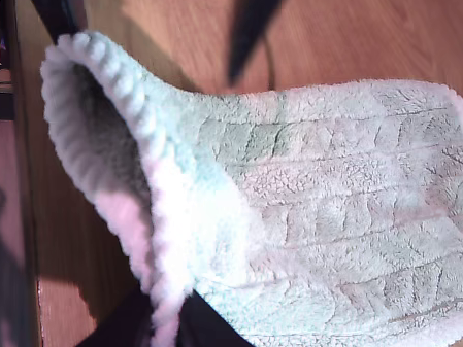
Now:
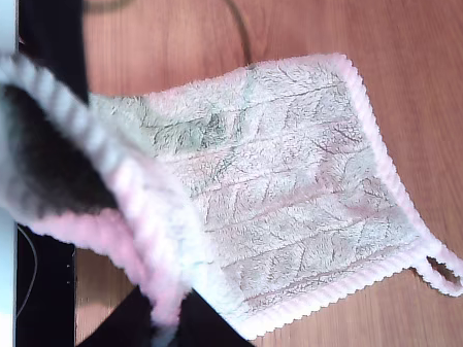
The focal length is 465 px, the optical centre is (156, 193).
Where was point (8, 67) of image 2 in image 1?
moved
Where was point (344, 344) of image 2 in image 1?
out of view
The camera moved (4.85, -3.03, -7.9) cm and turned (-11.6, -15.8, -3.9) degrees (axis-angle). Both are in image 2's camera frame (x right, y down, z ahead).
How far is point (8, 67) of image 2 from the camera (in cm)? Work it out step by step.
Match in image 1: it moved, so can't triangulate
Estimated depth ≈ 11.6 cm
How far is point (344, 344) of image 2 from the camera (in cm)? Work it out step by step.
Match in image 1: out of view, so can't triangulate
Estimated depth ≈ 26.7 cm
